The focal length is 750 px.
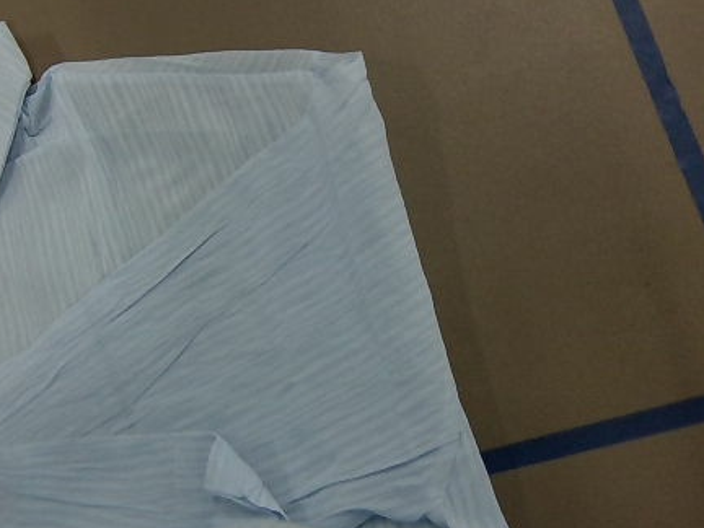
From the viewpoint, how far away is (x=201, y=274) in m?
0.366

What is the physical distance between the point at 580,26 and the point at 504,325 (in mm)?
137

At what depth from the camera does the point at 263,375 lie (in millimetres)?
352

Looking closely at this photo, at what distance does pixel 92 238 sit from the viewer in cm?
38.2

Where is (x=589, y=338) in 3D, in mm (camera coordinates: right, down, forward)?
(98, 30, 325)

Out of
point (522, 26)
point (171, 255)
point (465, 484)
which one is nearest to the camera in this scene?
point (465, 484)

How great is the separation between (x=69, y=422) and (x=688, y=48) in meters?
0.335

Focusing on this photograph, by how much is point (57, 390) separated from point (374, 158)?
0.198m

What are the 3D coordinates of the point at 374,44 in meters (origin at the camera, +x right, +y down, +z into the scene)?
(0.011, -0.106, 0.360)

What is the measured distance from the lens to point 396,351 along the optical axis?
333 mm

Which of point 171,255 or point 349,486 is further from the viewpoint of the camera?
point 171,255

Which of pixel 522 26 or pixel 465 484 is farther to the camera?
pixel 522 26

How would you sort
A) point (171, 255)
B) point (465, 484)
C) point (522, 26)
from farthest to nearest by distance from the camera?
point (171, 255) > point (522, 26) > point (465, 484)

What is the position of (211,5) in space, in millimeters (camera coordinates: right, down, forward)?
(-73, -135, 383)

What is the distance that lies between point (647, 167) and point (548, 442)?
123mm

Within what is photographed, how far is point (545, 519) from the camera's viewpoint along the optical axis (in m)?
0.321

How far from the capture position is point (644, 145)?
32.8 cm

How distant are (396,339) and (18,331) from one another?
0.201 meters

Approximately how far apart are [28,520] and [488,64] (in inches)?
12.35

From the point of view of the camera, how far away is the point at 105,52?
0.395m

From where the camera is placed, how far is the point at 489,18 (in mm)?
348

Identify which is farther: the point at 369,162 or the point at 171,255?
the point at 171,255

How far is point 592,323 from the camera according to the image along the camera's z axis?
32.5cm
